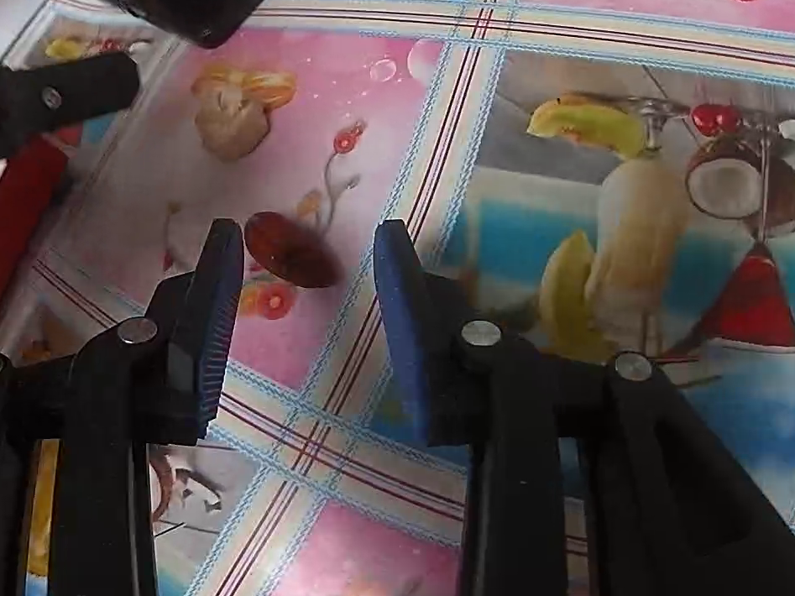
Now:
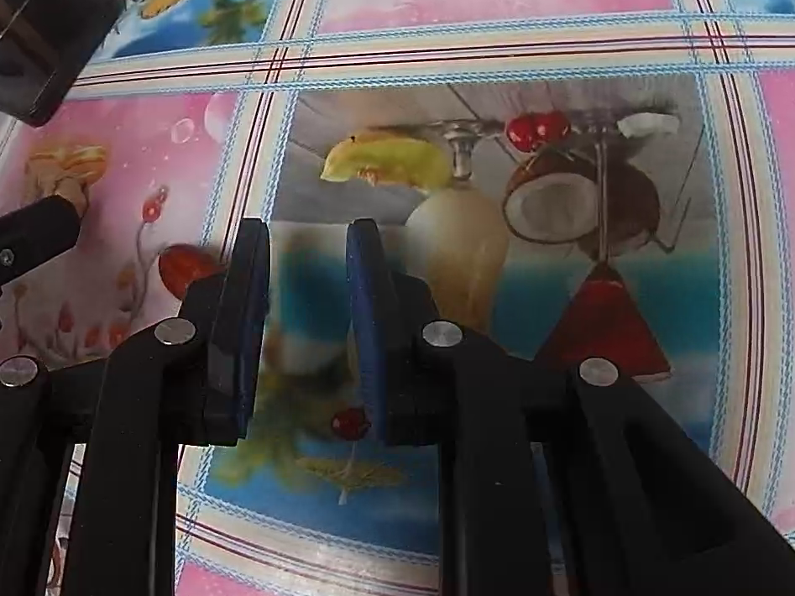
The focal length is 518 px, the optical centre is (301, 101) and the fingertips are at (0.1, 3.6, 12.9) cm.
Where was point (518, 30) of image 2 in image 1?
[700, 30]
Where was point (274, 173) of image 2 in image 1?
[481, 121]
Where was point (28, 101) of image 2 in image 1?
[199, 23]
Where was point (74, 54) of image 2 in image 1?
out of view
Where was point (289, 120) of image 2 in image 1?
[496, 75]
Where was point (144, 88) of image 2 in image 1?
[337, 26]
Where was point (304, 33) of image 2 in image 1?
out of view
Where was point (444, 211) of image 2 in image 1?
[635, 177]
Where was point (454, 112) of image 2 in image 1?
[649, 91]
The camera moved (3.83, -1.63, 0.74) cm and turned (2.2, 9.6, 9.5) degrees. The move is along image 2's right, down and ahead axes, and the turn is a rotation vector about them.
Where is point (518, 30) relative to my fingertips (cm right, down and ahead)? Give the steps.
Same point in image 1: (700, 30)
Lens distortion: too large to triangulate
Depth ≈ 14.8 cm
Right of the camera ≈ 6.7 cm
Down from the camera ≈ -2.2 cm
Offset = (right, down, depth) - fingertips = (6.7, -2.2, 14.8) - (0.1, 3.6, 12.9) = (6.6, -5.8, 1.9) cm
Is that point where the fingertips would close? no
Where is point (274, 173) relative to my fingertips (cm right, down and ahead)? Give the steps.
Same point in image 1: (481, 121)
Lens distortion: small
With the camera's turn undone = (481, 121) rotated by (-2.2, -9.6, -9.5) degrees = (391, 118)
Disparity in x = 391 - 274 = 117 px
Pixels from centre = 391 - 301 = 90 px
Depth = (focal length × move right - pixels from centre × move ahead) / disparity = (518 × 3.83 - 90 × 0.74) / 117 = (1983.94 - 66.6) / 117 = 1917.34 / 117 = 16.4 cm
Right of the camera = (x - centre x) × depth / focal length = (274 - 301) × 16.4 / 518 = -0.9 cm
Down from the camera = (y - centre y) × depth / focal length = (173 - 101) × 16.4 / 518 = 2.3 cm
Offset = (right, down, depth) - fingertips = (-0.9, 2.3, 16.4) - (0.1, 3.6, 12.9) = (-1.0, -1.3, 3.5) cm
Is that point where the fingertips would close? no
